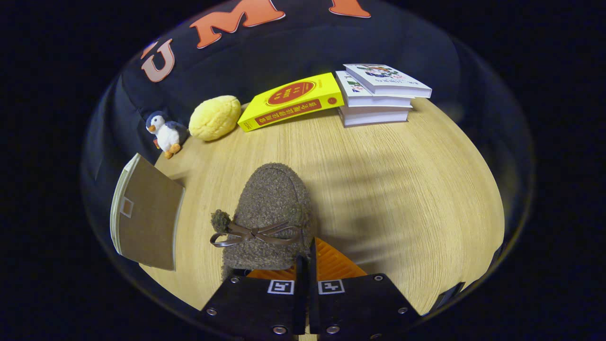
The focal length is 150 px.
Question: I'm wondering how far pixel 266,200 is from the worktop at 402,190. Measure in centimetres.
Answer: 18.1

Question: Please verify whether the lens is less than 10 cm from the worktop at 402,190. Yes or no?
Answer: no

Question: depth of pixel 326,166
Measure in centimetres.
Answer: 24.7

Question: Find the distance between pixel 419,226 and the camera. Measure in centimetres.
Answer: 15.5

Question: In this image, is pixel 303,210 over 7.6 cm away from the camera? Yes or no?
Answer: yes

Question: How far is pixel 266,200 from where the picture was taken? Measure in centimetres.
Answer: 13.9

